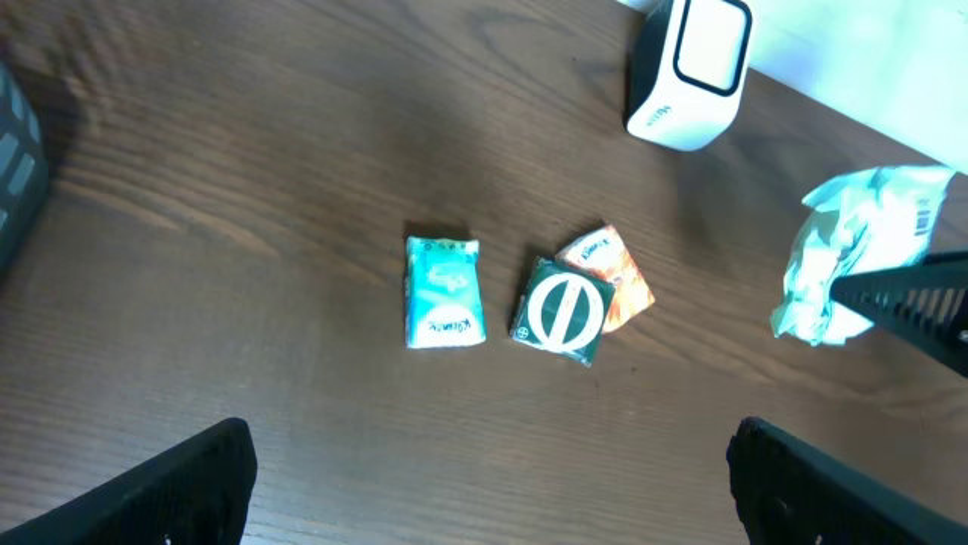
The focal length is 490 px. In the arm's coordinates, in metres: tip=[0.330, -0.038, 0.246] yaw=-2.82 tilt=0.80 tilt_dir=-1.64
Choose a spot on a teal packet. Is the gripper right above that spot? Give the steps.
Teal packet: pixel (445, 309)
Where the gripper would land: (344, 418)
Gap right in the image ≈ 0.056 m
Gap up in the image ≈ 0.071 m
Image right, in the arm's axes = (cos(yaw), sin(yaw)) = (cos(-2.82), sin(-2.82)) = (-0.949, -0.316)
Image up, in the arm's axes = (-sin(yaw), cos(yaw)) = (0.316, -0.949)
Move = gap right · image right + gap up · image up = 0.056 · (-0.949, -0.316) + 0.071 · (0.316, -0.949) = (-0.031, -0.085) m
Goal = tip + move = (0.330, -0.038) + (-0.031, -0.085) = (0.299, -0.123) m
Distance to move = √((-0.031)² + (-0.085)²) = 0.090 m
Lined up (within 0.02 m)? 0.090 ≥ 0.02, so no
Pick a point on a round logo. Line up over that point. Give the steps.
Round logo: pixel (580, 288)
Where the gripper would land: (344, 418)
Gap right in the image ≈ 0.155 m
Gap up in the image ≈ 0.092 m
Image right, in the arm's axes = (cos(yaw), sin(yaw)) = (cos(-2.82), sin(-2.82)) = (-0.949, -0.316)
Image up, in the arm's axes = (-sin(yaw), cos(yaw)) = (0.316, -0.949)
Move = gap right · image right + gap up · image up = 0.155 · (-0.949, -0.316) + 0.092 · (0.316, -0.949) = (-0.118, -0.136) m
Goal = tip + move = (0.330, -0.038) + (-0.118, -0.136) = (0.212, -0.174) m
Distance to move = √((-0.118)² + (-0.136)²) = 0.180 m
Lined up before moving (within 0.02 m)? 0.180 ≥ 0.02, so no
